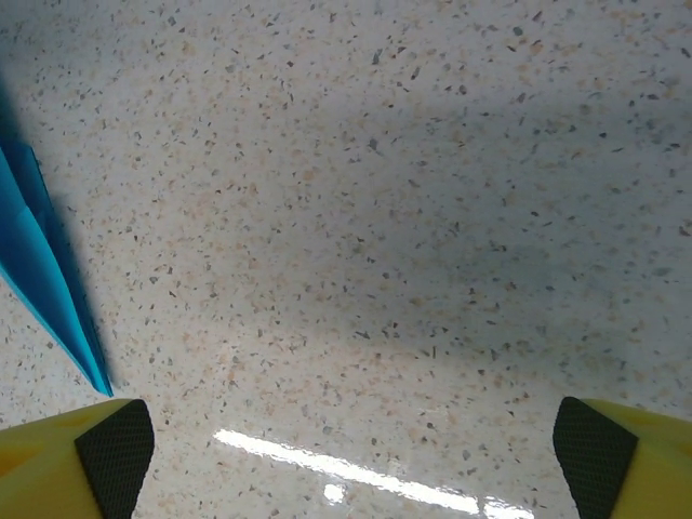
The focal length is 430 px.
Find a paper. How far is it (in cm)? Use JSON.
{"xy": [37, 262], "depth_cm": 19.6}
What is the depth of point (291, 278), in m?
0.162
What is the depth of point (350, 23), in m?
0.156
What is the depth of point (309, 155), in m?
0.160
